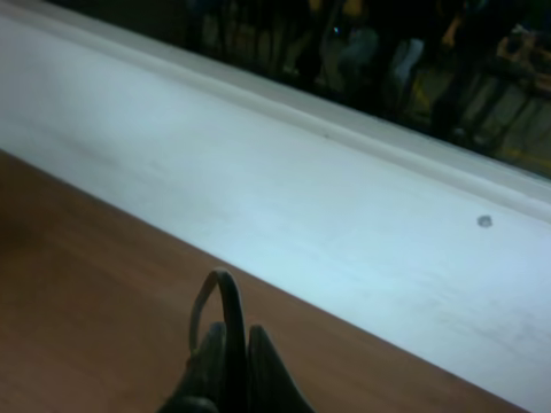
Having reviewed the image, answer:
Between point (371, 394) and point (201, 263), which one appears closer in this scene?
point (371, 394)

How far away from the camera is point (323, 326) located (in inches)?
28.95

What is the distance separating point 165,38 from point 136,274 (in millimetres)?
449

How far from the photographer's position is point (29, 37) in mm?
645

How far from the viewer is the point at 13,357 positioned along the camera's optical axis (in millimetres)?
562

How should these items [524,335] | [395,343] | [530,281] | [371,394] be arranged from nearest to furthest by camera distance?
[530,281]
[524,335]
[371,394]
[395,343]

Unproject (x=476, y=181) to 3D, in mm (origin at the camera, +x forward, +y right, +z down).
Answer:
(501, 257, -32)

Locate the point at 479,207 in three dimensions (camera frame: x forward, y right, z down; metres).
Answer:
(0.515, 0.267, 0.001)

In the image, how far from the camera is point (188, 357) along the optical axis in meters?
0.629

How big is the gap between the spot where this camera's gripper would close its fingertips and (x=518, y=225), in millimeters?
525

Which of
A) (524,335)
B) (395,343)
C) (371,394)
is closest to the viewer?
(524,335)

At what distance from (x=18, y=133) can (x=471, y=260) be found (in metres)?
0.966

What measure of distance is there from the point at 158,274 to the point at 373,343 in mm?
441

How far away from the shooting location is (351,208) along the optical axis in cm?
59.2

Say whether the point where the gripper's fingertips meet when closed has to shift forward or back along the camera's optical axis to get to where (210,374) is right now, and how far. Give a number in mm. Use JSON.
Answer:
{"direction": "back", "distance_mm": 29}

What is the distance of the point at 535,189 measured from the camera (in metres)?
0.494

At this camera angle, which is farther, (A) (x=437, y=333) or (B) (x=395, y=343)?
(B) (x=395, y=343)

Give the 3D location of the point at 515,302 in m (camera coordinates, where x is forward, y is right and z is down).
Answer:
(0.579, 0.352, 0.141)

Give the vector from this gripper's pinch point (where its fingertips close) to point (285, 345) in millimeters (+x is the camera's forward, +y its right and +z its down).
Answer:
(592, 25, 221)

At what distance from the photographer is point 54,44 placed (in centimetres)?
63.1

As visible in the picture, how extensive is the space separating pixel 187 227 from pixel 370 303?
392 millimetres

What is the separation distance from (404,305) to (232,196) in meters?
0.358

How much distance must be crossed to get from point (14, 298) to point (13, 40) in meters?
0.487

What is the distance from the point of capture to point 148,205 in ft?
2.609

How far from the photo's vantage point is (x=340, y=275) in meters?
0.688

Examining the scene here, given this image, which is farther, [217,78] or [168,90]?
[168,90]

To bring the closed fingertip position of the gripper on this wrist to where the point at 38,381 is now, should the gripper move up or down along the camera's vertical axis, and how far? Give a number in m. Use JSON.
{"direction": "down", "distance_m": 0.239}
